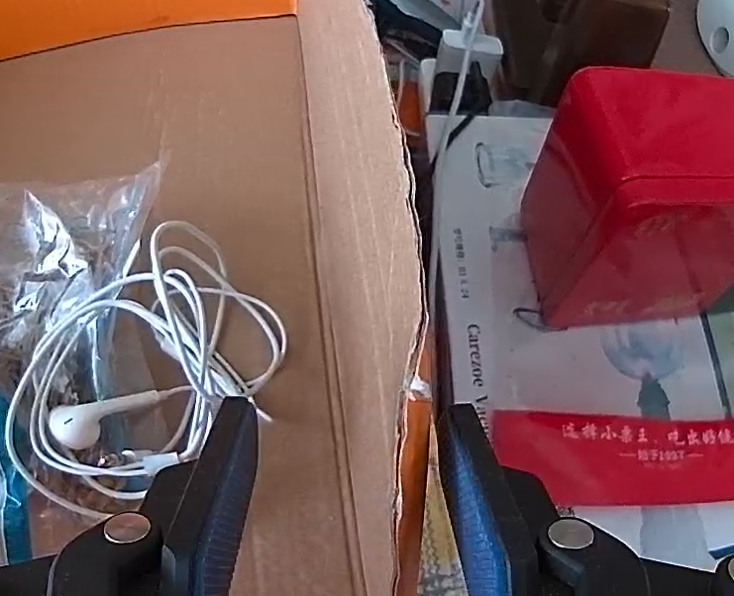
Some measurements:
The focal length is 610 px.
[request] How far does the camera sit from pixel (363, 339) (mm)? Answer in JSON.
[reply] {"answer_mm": 172}
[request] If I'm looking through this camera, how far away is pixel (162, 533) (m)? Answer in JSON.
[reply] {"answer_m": 0.080}
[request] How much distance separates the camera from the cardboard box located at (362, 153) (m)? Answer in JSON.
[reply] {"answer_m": 0.158}
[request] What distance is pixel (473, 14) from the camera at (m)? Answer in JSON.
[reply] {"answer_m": 0.472}
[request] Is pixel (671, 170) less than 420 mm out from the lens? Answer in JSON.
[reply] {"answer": true}
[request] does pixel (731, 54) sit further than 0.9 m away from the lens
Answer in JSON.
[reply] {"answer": false}
